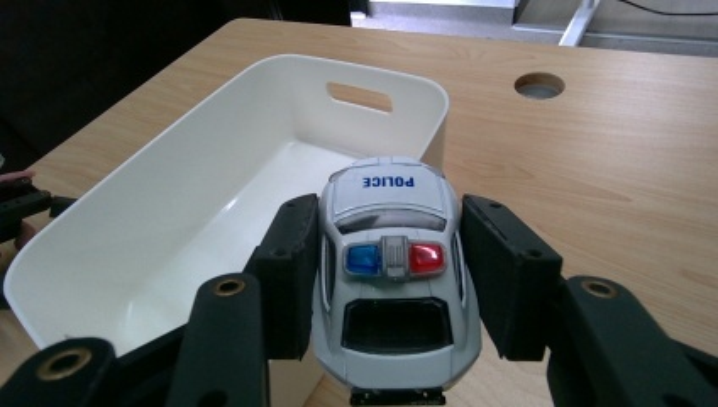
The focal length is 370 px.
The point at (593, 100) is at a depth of 36.0 cm.
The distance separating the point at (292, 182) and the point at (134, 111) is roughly 31.5 cm.
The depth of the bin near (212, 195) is 34.6 cm.
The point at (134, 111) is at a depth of 51.8 cm.
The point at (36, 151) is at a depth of 104.9 cm.
